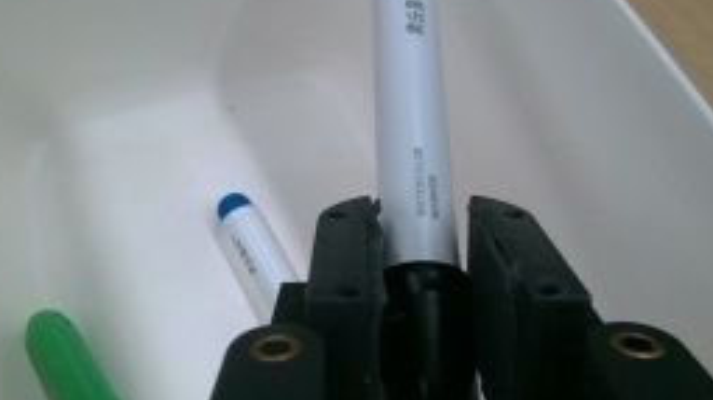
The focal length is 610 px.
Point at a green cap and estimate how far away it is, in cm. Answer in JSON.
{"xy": [82, 395], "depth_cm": 20.5}
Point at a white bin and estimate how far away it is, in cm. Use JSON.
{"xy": [37, 99], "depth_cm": 24.7}
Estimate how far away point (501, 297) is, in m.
0.078
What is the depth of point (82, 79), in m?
0.252
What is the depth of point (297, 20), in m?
0.266
